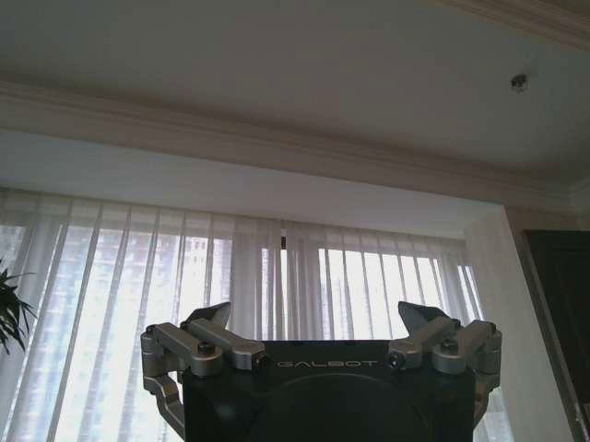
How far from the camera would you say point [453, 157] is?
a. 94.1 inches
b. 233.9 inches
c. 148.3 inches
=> a.
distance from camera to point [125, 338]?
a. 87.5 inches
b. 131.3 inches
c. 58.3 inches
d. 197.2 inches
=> a.
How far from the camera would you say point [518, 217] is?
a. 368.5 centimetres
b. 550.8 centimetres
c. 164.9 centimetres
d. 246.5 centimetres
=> d.
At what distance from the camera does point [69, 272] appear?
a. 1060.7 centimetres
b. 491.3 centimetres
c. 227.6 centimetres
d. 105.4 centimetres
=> c.
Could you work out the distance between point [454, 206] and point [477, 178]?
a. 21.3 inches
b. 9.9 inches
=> b.
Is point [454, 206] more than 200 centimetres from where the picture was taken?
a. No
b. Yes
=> b.
